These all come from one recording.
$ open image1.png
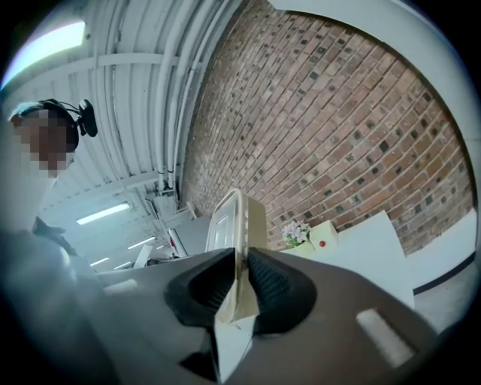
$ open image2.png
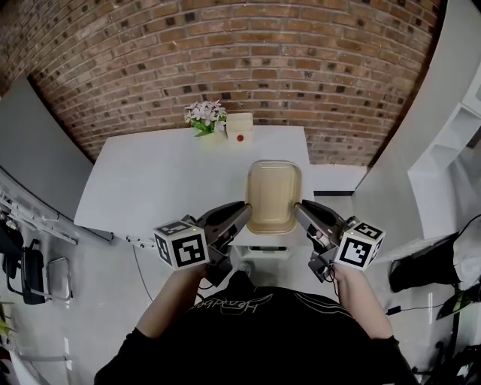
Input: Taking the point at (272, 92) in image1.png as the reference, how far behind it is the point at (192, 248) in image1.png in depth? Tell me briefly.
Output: That's about 66.9 cm.
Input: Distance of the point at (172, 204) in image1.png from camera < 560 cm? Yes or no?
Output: yes
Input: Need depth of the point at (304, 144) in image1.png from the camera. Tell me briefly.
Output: It's 53.1 cm away.
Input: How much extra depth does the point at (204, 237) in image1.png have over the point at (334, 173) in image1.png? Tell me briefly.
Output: The gap is 89.3 cm.
